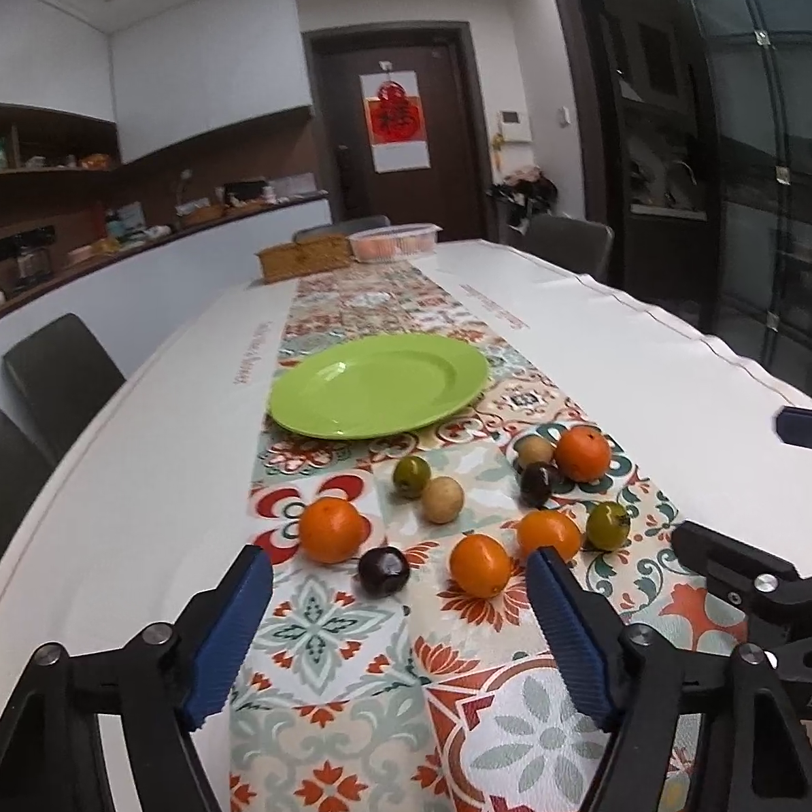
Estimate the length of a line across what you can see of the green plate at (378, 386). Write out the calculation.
Real span ≈ 21.4 cm
Edge pixels: (269, 408), (487, 364)
Span in the image = √((487 - 269)² + (408 - 364)²) = 222 px
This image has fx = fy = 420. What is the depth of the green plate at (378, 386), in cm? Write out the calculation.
Distance from the camera = focal length · real span / span in the image = 420 · 21.4 / 222 = 40.5 cm
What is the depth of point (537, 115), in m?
1.748
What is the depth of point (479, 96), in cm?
176.6
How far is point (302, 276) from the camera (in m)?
1.088
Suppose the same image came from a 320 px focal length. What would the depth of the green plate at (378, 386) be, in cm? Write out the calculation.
Distance from the camera = focal length · real span / span in the image = 320 · 21.4 / 222 = 30.8 cm
